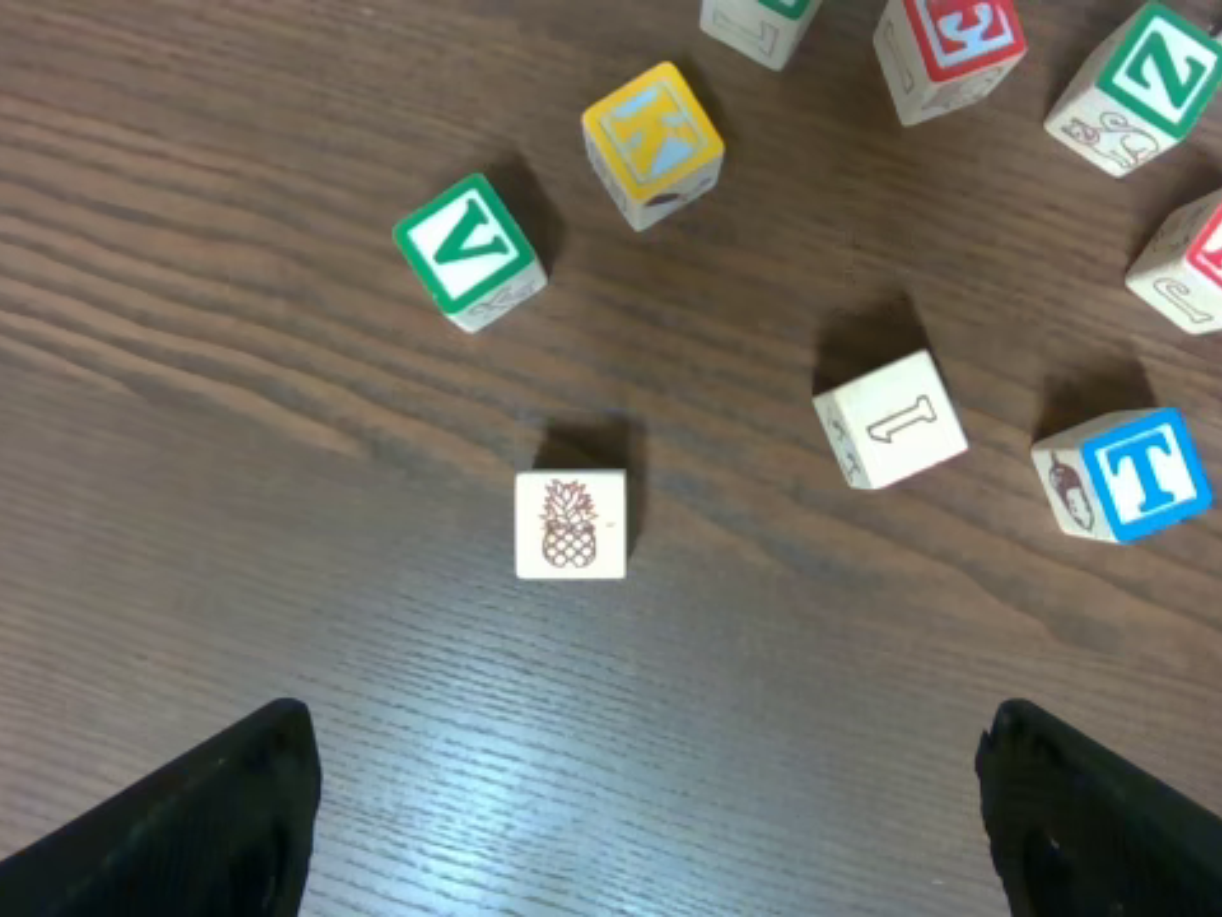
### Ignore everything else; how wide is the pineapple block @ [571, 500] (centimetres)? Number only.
2.9

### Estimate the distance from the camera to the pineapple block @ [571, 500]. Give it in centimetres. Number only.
22.8

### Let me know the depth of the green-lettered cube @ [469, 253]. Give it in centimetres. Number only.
22.8

